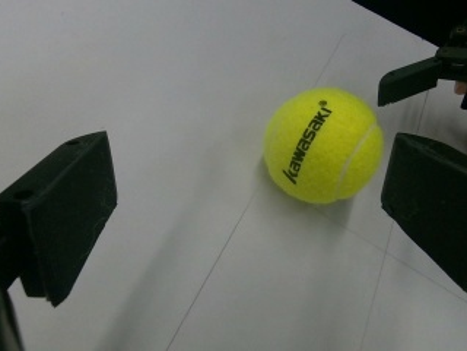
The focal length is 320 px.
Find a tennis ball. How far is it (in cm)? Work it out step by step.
Location: (323, 139)
Opposite edges: (264, 145), (381, 145)
Apparent size = 381 - 264 = 117 px
Real size ≈ 6.2 cm
Distance from the camera = focal length · real size / apparent size = 320 · 6.2 / 117 = 17.0 cm
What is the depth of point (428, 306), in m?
0.196
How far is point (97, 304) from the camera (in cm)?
15.3
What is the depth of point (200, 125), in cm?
21.6
